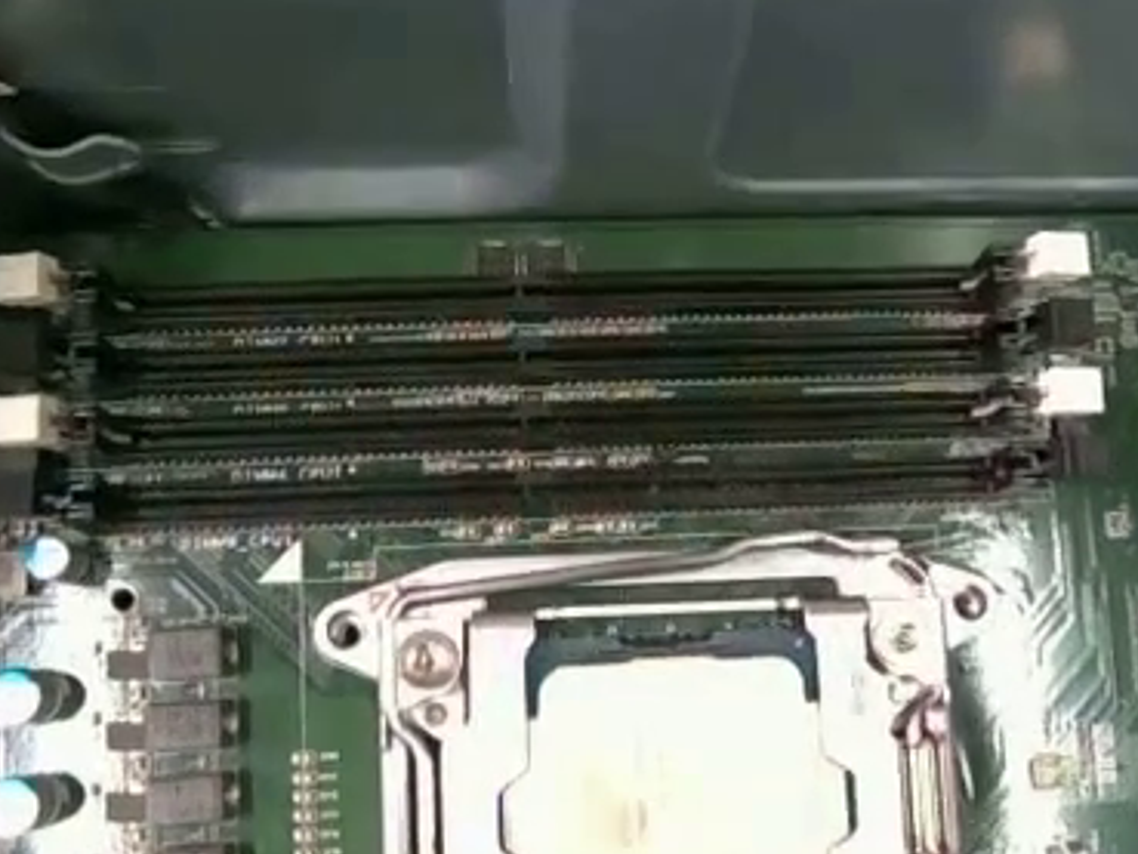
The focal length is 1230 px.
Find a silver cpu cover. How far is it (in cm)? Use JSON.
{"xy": [664, 747], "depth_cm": 17.4}
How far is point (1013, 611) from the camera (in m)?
0.189
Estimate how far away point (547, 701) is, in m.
0.174
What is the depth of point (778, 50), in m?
0.149
